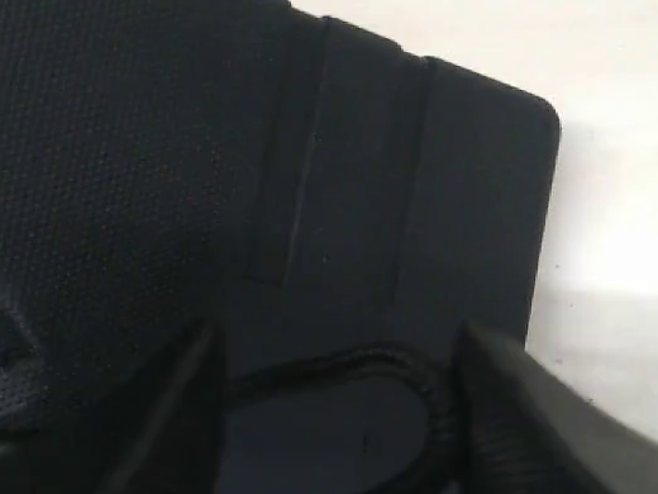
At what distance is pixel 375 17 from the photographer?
0.968 ft

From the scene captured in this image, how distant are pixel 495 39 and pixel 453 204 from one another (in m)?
0.11

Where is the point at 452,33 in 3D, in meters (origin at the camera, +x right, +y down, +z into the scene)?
(0.056, -0.096, 0.279)

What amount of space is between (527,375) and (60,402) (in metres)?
0.10

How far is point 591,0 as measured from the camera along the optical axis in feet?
0.84

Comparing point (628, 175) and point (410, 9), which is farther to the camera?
point (410, 9)

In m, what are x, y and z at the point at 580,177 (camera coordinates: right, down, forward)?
(0.100, -0.028, 0.251)

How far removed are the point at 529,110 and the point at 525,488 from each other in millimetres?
155

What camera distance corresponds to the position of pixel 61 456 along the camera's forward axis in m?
0.07

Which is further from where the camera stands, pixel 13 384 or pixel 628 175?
pixel 628 175

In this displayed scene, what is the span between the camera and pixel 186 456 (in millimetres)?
93

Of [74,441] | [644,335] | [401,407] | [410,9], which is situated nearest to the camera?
[74,441]

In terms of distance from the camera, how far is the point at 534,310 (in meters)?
0.25

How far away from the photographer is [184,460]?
0.09m

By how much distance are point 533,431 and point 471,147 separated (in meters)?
0.13

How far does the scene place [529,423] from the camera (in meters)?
0.08

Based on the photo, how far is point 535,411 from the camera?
8.4 centimetres

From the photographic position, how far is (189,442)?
3.70 inches

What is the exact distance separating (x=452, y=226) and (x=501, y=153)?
0.03 m

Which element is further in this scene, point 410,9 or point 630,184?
point 410,9

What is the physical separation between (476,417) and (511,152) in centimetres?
12.3

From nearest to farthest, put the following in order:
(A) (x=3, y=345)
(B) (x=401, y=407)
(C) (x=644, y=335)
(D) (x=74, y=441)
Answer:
(D) (x=74, y=441)
(A) (x=3, y=345)
(B) (x=401, y=407)
(C) (x=644, y=335)

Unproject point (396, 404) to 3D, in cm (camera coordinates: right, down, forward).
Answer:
(2.0, 4.7, 19.0)
